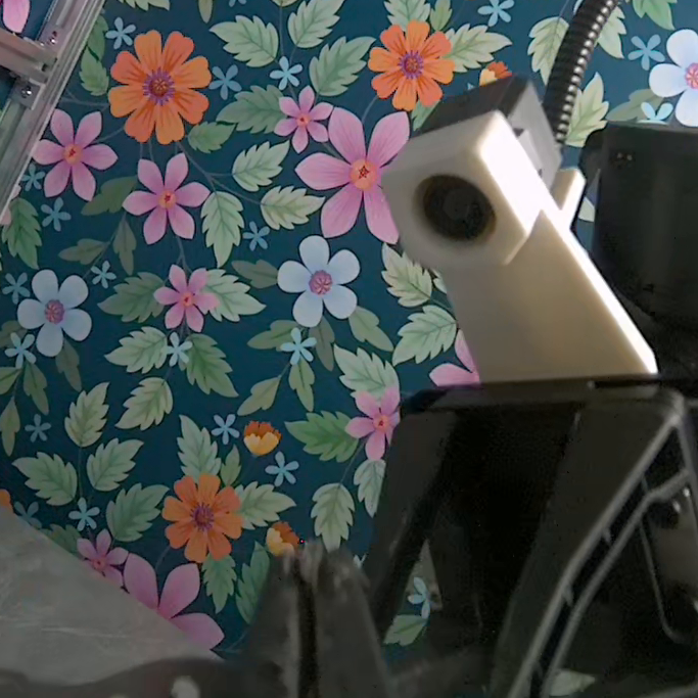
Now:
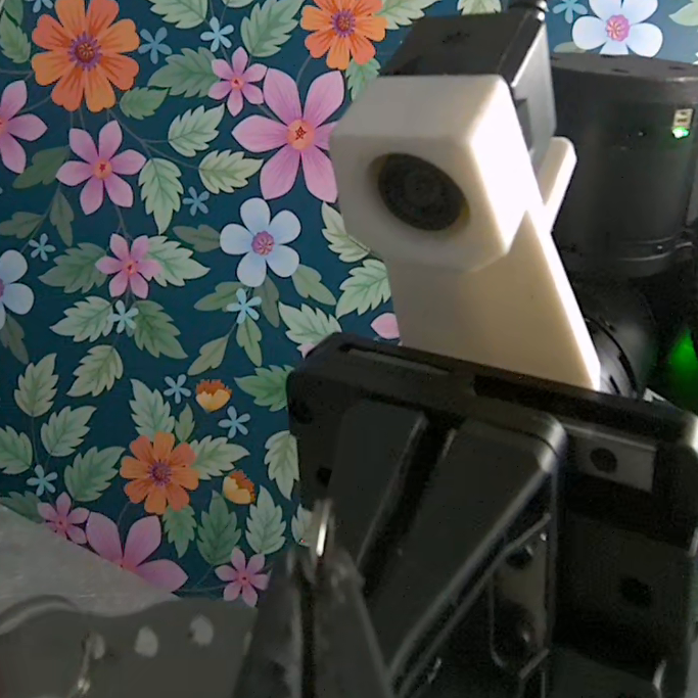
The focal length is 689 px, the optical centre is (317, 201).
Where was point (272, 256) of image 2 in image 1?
[329, 296]
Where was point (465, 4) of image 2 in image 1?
[535, 49]
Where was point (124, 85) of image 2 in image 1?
[193, 119]
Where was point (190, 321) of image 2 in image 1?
[243, 358]
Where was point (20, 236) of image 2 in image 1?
[84, 262]
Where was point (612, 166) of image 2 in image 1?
moved
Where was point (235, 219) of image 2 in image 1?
[294, 256]
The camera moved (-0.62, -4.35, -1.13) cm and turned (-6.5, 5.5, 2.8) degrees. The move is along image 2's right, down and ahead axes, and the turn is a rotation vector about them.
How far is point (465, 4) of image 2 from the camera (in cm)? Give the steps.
Same point in image 1: (535, 49)
Lens distortion: small, but non-square pixels can throw off triangulation
Estimated depth ~ 70.8 cm
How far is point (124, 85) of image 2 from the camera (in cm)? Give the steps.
Same point in image 1: (193, 119)
Lens distortion: small, but non-square pixels can throw off triangulation
Estimated depth ~ 73.6 cm
